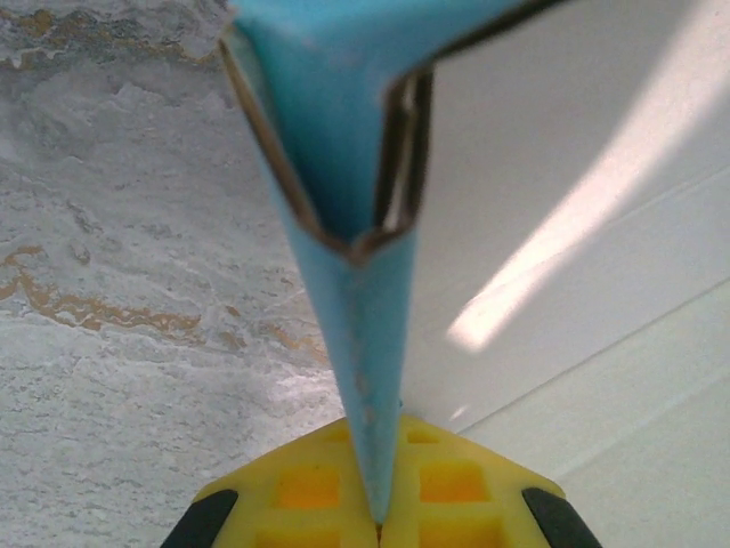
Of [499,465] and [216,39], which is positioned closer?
[499,465]

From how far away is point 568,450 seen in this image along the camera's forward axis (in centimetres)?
17.5

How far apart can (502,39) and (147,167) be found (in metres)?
0.11

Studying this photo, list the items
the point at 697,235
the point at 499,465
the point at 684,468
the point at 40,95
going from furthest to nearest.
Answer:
1. the point at 684,468
2. the point at 697,235
3. the point at 40,95
4. the point at 499,465

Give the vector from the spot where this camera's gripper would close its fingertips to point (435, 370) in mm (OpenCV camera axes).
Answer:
(21, -2, 60)

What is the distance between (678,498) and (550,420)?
79mm

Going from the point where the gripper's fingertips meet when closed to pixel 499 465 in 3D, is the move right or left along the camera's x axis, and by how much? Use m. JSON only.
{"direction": "right", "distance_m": 0.018}

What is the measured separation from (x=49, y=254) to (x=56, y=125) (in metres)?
0.04

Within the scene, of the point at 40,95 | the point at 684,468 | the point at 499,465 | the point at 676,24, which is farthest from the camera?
the point at 684,468

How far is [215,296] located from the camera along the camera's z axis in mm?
141

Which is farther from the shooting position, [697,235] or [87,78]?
[697,235]

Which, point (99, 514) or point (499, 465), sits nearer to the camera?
point (499, 465)

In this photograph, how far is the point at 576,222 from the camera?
15.4cm

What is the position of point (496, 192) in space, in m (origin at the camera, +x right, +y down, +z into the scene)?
(0.041, -0.027, 0.144)

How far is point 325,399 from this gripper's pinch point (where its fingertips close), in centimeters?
6.5

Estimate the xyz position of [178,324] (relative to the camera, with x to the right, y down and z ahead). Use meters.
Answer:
(-0.061, 0.016, 0.142)

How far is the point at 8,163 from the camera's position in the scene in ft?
0.41

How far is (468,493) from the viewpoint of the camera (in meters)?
0.07

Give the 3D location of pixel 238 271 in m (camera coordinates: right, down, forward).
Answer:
(-0.041, -0.001, 0.141)

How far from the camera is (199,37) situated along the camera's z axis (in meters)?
0.12

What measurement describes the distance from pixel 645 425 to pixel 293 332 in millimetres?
146

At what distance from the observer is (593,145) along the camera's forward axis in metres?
0.15

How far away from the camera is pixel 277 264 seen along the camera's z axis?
142 millimetres

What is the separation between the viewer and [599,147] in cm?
14.9

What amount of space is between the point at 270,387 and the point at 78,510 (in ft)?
0.26

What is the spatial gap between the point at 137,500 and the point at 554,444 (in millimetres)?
154

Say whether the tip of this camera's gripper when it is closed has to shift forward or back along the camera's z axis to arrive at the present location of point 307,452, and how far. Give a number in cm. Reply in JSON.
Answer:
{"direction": "back", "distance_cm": 1.9}
